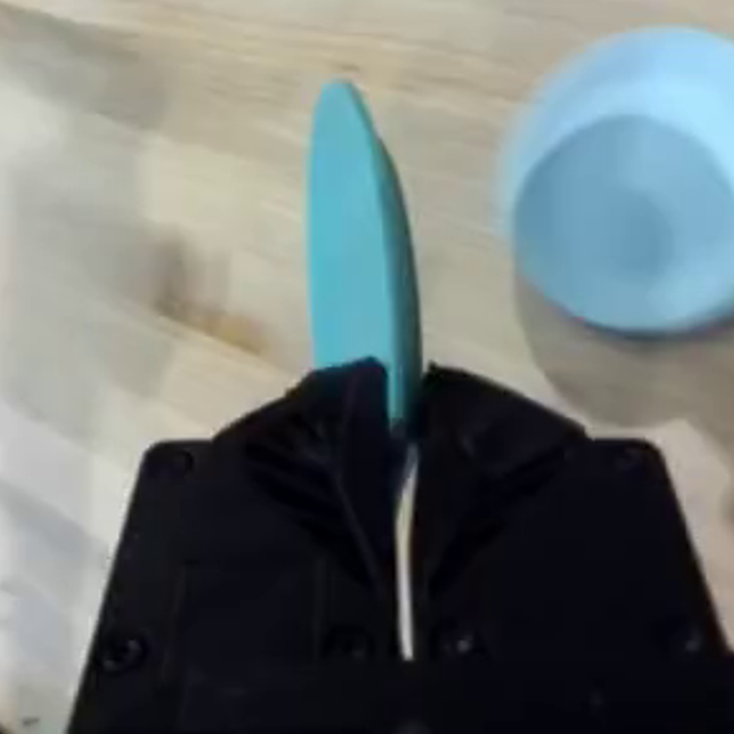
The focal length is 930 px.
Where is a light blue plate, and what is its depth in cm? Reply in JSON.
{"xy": [661, 160], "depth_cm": 34.9}
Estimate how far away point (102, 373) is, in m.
0.518
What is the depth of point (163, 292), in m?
0.493
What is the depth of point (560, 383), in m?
0.379
